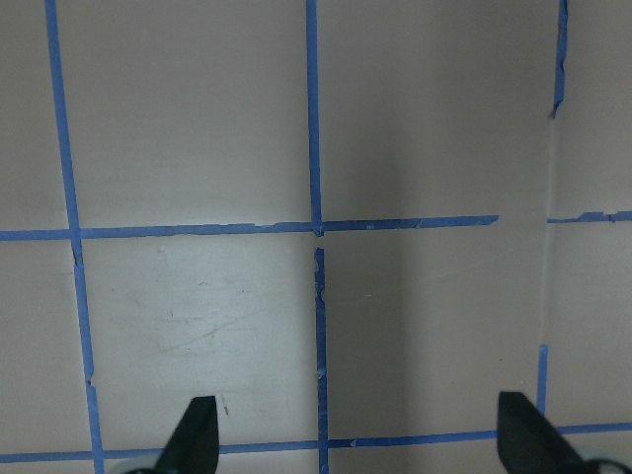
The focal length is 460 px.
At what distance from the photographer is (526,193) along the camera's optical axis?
468mm

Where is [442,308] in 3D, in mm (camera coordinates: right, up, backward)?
(125, -76, -485)

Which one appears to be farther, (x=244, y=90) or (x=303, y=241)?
(x=303, y=241)

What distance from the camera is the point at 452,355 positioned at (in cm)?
49.5

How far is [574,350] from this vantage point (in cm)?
50.2

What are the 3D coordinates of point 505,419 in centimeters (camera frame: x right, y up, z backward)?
(5.1, -5.1, -12.9)

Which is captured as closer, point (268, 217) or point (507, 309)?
point (268, 217)

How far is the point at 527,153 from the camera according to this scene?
1.510 feet

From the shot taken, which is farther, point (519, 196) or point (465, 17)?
point (519, 196)

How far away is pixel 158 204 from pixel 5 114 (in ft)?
0.53

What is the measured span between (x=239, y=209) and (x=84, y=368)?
0.23 m

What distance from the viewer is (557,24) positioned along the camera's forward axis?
43.8cm

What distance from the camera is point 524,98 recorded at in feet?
1.48

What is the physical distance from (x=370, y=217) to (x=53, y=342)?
346 mm

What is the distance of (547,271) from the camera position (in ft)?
1.59

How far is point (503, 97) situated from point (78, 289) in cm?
46.0

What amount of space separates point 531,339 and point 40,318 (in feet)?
1.68

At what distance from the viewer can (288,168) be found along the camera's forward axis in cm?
45.1

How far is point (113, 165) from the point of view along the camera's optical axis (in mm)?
442

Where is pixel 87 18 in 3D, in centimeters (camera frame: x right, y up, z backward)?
(-21.4, 19.7, -41.6)

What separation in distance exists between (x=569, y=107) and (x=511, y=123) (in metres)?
0.06
